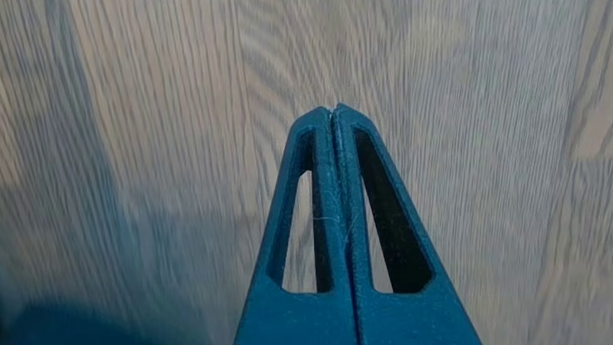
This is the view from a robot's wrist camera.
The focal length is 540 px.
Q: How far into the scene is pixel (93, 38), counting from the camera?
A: 39.2 centimeters.
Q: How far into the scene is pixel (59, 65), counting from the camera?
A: 40.3 centimeters.
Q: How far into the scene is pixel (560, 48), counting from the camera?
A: 39.6 centimeters.
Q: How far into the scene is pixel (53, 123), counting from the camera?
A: 42.8 centimeters.
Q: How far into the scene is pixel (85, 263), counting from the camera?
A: 50.2 centimeters.
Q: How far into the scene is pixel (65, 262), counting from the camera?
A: 50.1 centimeters.
